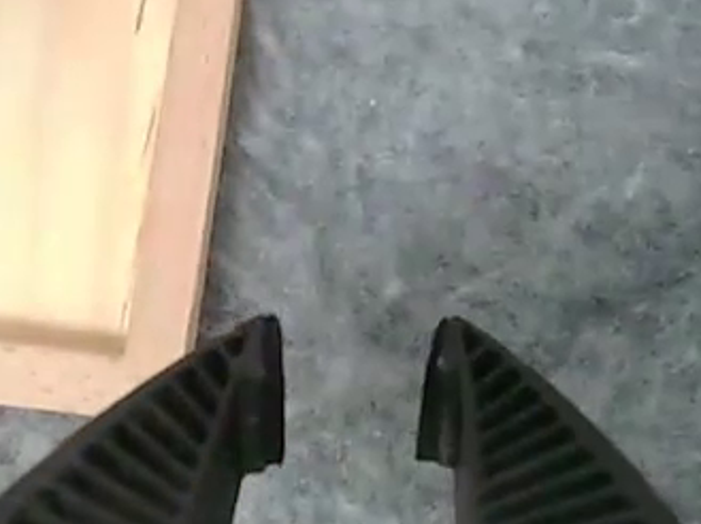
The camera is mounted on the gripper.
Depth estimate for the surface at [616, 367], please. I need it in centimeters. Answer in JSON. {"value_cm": 17.0}
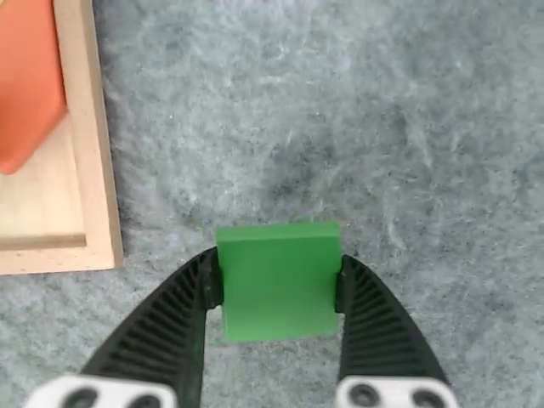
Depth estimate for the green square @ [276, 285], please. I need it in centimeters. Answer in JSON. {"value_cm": 12.6}
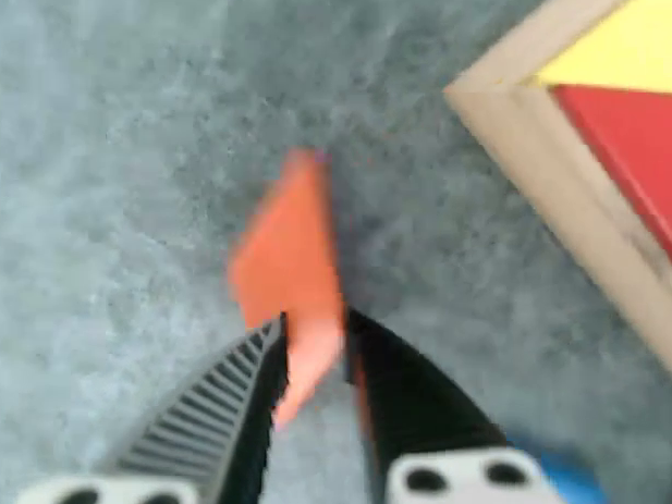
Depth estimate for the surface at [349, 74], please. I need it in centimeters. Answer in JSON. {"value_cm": 11.3}
